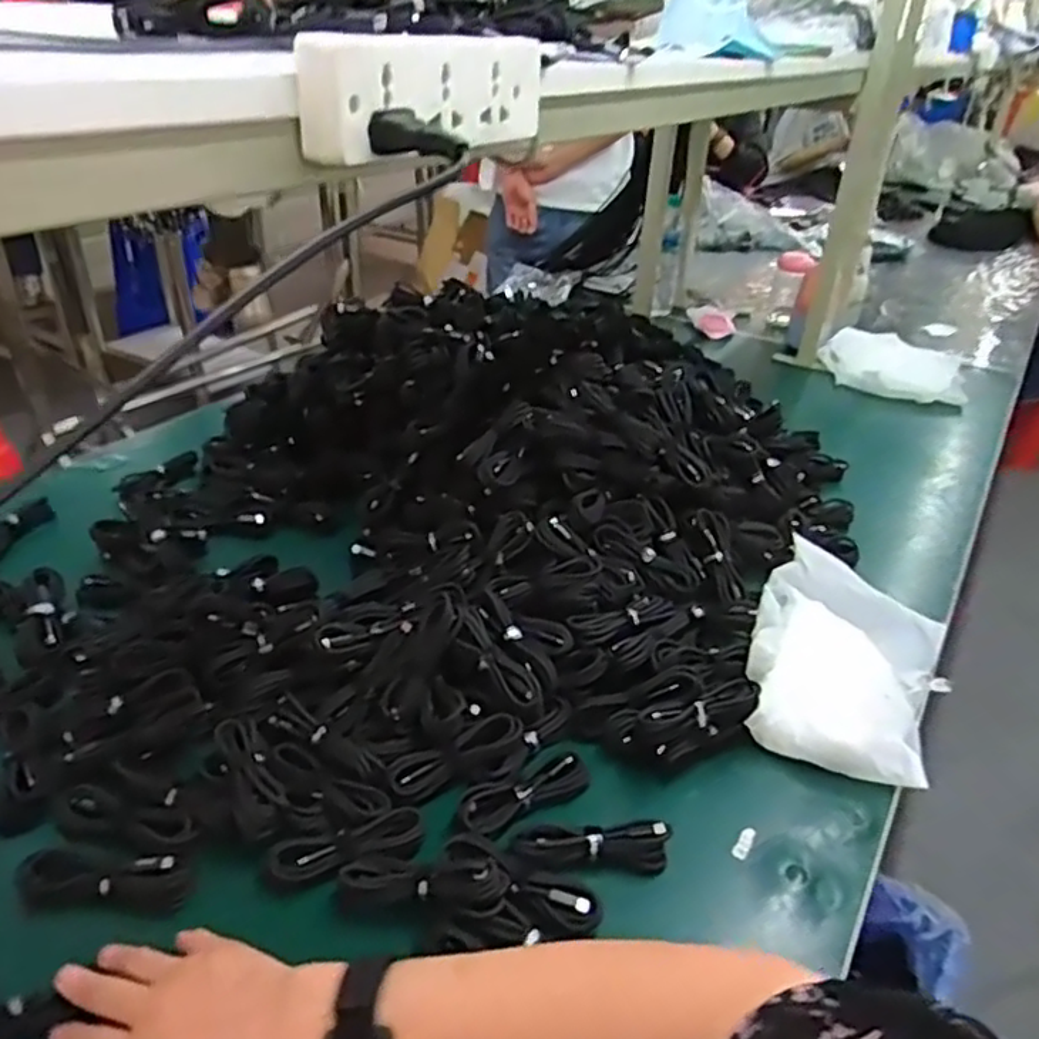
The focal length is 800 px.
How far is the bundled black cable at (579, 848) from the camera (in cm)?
56.9
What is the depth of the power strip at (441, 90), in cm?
41.4
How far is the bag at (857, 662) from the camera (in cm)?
72.6
